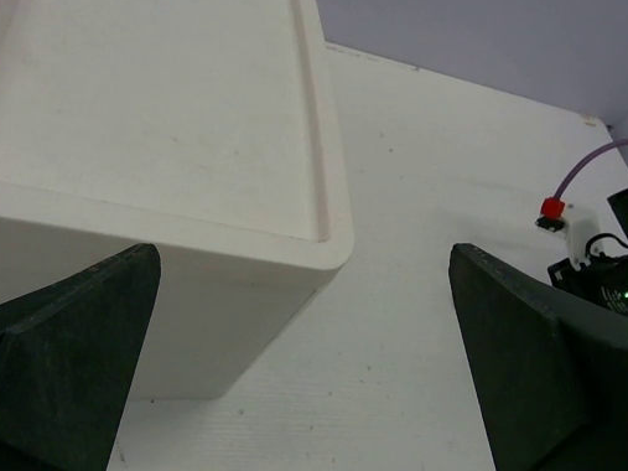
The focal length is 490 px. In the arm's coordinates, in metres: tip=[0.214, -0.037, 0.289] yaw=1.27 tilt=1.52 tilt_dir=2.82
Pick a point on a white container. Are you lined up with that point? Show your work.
White container: at (126, 91)
Going straight down, the gripper lands at: (172, 434)
Error right in the picture: about -0.075 m
Error up in the picture: about 0.121 m
Picture right, in the arm's axes = (cos(yaw), sin(yaw)) = (cos(1.27), sin(1.27)) = (0.296, 0.955)
Picture up, in the arm's axes = (-sin(yaw), cos(yaw)) = (-0.955, 0.296)
Move = error right * picture right + error up * picture up = -0.075 * (0.296, 0.955) + 0.121 * (-0.955, 0.296) = (-0.138, -0.036) m
Goal = tip + move = (0.214, -0.037) + (-0.138, -0.036) = (0.076, -0.073) m
Length of the move = sqrt((-0.138)^2 + (-0.036)^2) = 0.143 m
Lined up (within 0.02 m)? 0.143 >= 0.02, so no
